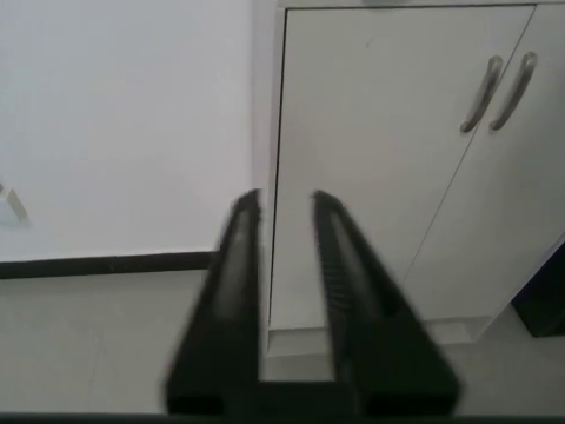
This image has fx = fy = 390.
1. Which is the closer of the two, point (462, 239) or point (143, 336)?
Checking point (462, 239) against point (143, 336), the one with less depth is point (462, 239).
2. What's the range from the camera to point (78, 19)?
In camera coordinates, point (78, 19) has a depth of 562 mm.
3. What's the as-the-crow-flies distance from point (446, 191) to point (65, 199)?
The Euclidean distance from point (446, 191) to point (65, 199) measures 726 mm.
4. Where along the depth axis is point (446, 191), counting from the camera?
From the look of it, point (446, 191) is 544 mm from the camera.
